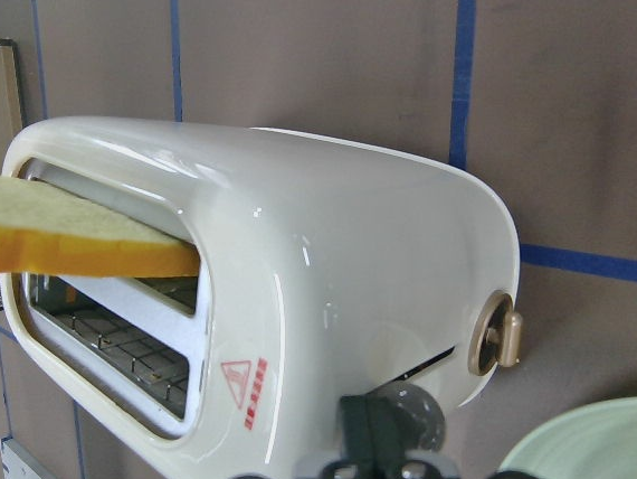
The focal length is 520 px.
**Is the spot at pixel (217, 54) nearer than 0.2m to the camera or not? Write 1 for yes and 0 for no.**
0

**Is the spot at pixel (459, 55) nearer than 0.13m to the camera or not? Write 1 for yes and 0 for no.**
0

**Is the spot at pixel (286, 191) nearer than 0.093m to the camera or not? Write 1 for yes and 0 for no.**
0

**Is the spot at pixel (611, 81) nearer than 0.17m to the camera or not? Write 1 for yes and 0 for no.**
0

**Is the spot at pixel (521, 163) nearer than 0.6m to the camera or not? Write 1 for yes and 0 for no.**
1

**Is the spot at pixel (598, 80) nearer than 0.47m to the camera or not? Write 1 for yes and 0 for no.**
1

